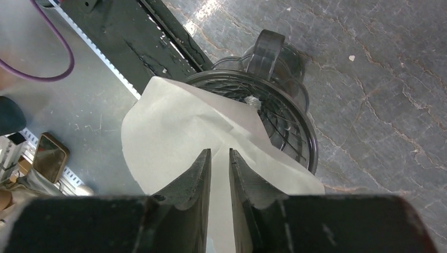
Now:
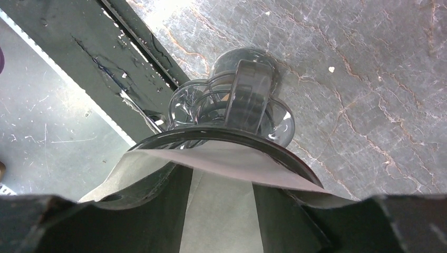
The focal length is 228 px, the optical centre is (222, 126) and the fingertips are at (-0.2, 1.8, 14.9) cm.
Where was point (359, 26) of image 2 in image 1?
[378, 15]
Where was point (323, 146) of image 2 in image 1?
[347, 133]
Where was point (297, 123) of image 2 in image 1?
[320, 111]
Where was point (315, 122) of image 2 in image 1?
[337, 110]
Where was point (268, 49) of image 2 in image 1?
[289, 41]
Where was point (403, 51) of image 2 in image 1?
[426, 37]
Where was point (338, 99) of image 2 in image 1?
[359, 86]
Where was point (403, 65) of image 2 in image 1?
[427, 50]
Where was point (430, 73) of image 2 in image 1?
out of view
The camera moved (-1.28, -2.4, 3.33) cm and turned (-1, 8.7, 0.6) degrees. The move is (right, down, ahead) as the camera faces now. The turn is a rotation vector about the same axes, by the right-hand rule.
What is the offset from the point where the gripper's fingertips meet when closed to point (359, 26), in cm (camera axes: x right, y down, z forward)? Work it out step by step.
In image 1: (378, 15)
Lens distortion: small
Corrected for the turn = (378, 15) rotated by (1, -8.7, -0.6) degrees = (332, 18)
Parallax in x = 332 − 359 = -27 px
Pixels from centre = 332 − 222 = 110 px
Depth = (focal length × move right − pixels from centre × move ahead) / parallax = (228 × (-1.28) − 110 × 3.33) / (-27) = (-291.84 − 366.3) / (-27) = -658.14 / (-27) = 24.4 cm
Right of the camera ≈ 14.8 cm
Down from the camera ≈ -10.9 cm
From the fingertips = (right, down, depth) − fingertips = (14.8, -10.9, 24.4) − (-0.2, 1.8, 14.9) = (15.0, -12.7, 9.5) cm
Between the fingers? no
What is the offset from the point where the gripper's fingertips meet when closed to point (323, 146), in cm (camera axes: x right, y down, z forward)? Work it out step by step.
In image 1: (347, 133)
Lens distortion: small
Corrected for the turn = (347, 133) rotated by (1, -8.7, -0.6) degrees = (305, 128)
Parallax in x = 305 − 323 = -18 px
Pixels from centre = 305 − 222 = 83 px
Depth = (focal length × move right − pixels from centre × move ahead) / parallax = (228 × (-1.28) − 83 × 3.33) / (-18) = (-291.84 − 276.39) / (-18) = -568.23 / (-18) = 31.6 cm
Right of the camera = (x − centre x) × depth / focal length = (323 − 222) × 31.6 / 228 = 14.0 cm
Down from the camera = (y − centre y) × depth / focal length = (146 − 126) × 31.6 / 228 = 2.8 cm
From the fingertips = (right, down, depth) − fingertips = (14.0, 2.8, 31.6) − (-0.2, 1.8, 14.9) = (14.2, 1.0, 16.7) cm
Between the fingers? no
